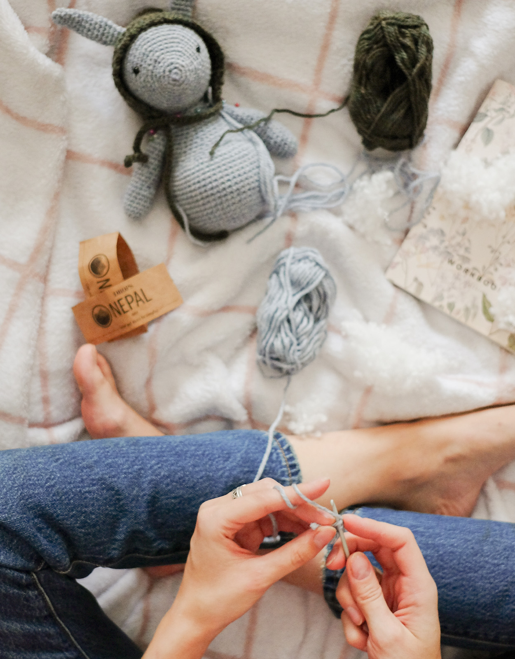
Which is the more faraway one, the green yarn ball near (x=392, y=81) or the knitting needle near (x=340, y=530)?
The green yarn ball.
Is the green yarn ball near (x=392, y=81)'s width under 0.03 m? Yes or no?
no
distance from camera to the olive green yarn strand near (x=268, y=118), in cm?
The depth is 67.5 cm.
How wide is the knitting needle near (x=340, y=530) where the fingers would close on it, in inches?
Approximately 0.2 in.
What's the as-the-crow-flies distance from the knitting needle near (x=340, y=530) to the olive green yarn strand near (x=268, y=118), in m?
It comes to 0.407 m.
